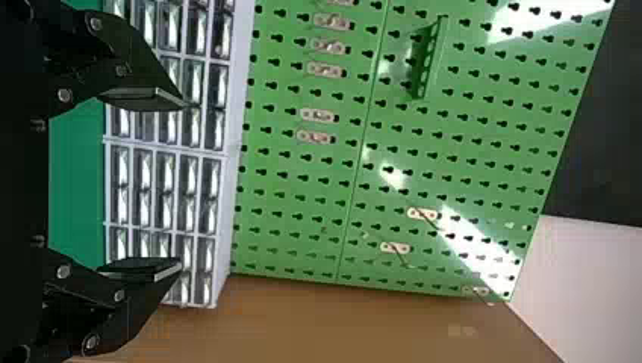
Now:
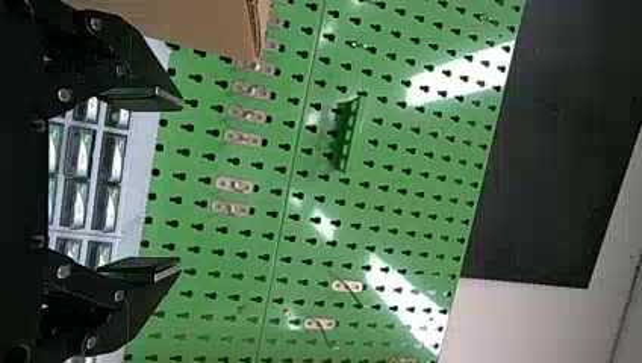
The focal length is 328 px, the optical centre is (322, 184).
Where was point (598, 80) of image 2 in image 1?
out of view
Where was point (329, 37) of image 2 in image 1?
out of view
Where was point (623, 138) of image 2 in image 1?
out of view
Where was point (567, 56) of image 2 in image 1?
out of view
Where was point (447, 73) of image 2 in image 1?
out of view
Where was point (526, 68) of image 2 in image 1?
out of view
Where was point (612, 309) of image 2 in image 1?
out of view
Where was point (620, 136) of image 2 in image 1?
out of view
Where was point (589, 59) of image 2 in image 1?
out of view
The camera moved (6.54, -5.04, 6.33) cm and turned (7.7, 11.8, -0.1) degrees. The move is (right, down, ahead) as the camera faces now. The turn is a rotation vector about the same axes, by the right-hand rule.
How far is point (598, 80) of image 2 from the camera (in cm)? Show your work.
In image 1: out of view, so can't triangulate
Depth by eye: about 96.3 cm
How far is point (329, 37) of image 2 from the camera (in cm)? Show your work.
In image 1: out of view, so can't triangulate
Depth by eye: about 71.9 cm
